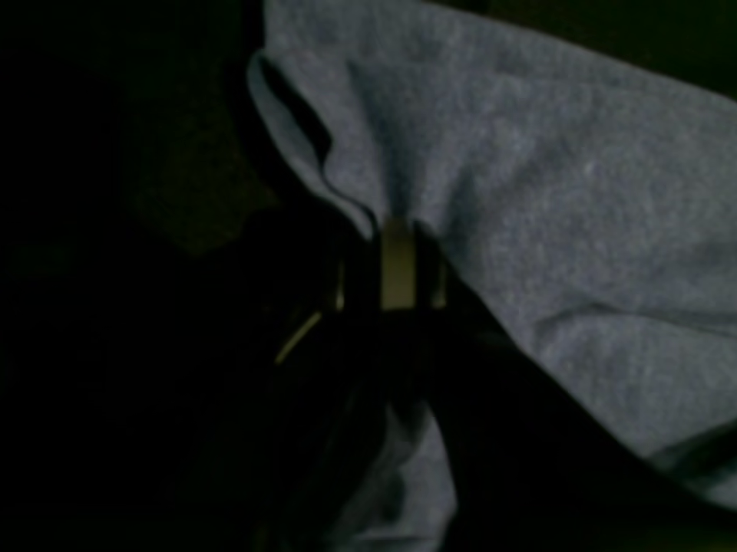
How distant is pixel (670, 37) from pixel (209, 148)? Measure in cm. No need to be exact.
15 centimeters.
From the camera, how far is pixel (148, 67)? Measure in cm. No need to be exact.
10 centimeters.
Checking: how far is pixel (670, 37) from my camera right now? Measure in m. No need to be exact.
0.14 meters.
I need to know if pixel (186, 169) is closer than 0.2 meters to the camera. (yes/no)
Yes.
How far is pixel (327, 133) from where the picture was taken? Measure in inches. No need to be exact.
4 inches.
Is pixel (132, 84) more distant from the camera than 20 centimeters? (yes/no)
No.
